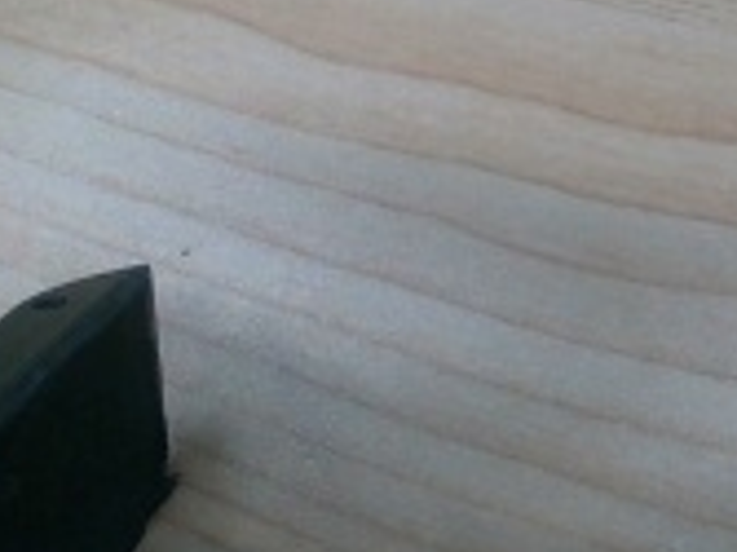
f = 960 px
* **estimated depth of the point at (703, 302):** 10.6cm
* **the point at (209, 421) observed depth:** 10.5cm
* **d(the point at (650, 253), the point at (209, 421)):** 5.3cm
* **lens-to-point at (703, 59) distance:** 12.2cm
* **range to the point at (536, 77):** 12.3cm
* **the point at (650, 253) z-depth:** 10.9cm
* **distance camera to the point at (514, 532):** 9.6cm
